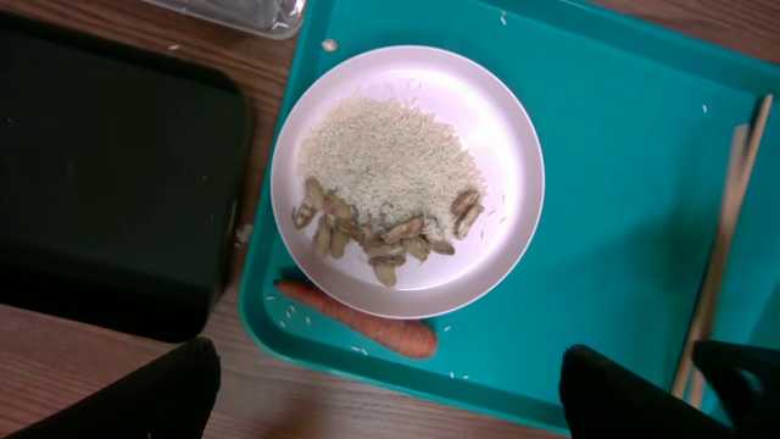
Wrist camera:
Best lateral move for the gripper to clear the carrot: left.
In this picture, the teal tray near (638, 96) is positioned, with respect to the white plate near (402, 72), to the right.
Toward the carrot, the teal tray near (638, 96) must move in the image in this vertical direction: down.
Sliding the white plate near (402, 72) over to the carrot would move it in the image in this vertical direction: down.
